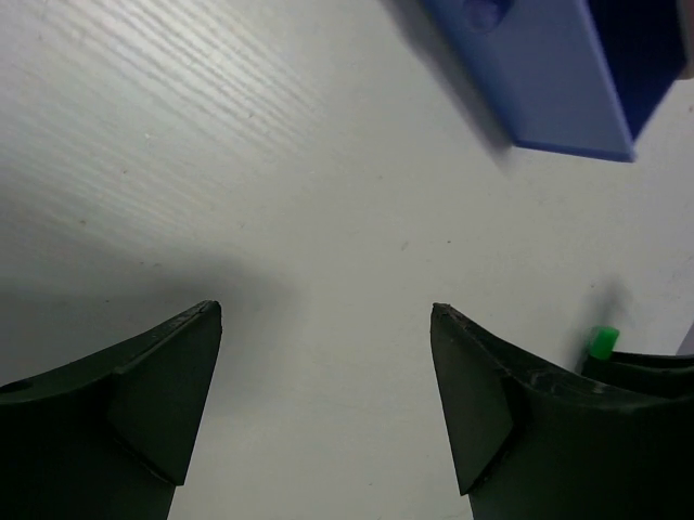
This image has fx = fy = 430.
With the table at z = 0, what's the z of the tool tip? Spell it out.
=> Seven centimetres
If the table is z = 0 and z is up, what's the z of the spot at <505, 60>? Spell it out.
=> Three centimetres
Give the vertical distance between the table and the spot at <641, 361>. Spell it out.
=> Five centimetres
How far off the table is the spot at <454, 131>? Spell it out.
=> Zero centimetres
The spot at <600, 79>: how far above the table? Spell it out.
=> Eight centimetres
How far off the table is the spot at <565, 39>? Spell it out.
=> Seven centimetres
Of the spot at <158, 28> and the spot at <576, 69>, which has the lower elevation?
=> The spot at <158, 28>
